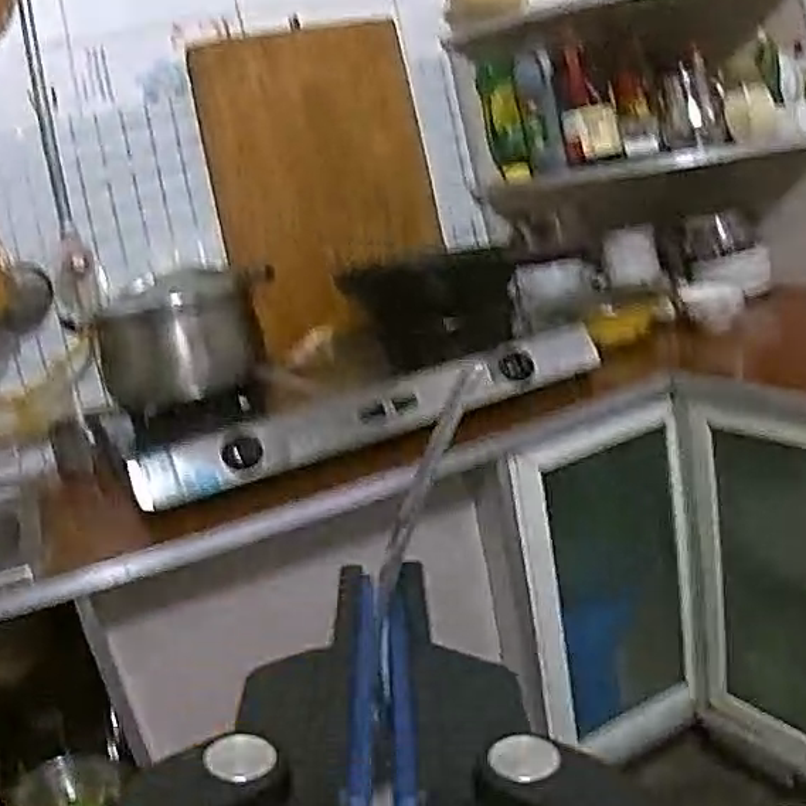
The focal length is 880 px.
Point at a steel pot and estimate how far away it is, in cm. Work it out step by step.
Pixel: (177, 340)
Edges: (98, 359), (253, 316)
Apparent size = sqrt((253 - 98)^2 + (359 - 316)^2) = 161 px
Physical size: about 23.0 cm
Depth = focal length * physical size / apparent size = 880 * 23.0 / 161 = 125.7 cm
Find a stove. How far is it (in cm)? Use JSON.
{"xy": [177, 468], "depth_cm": 106.1}
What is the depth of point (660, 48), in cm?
161.4
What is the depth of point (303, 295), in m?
1.611
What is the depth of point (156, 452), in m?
1.067
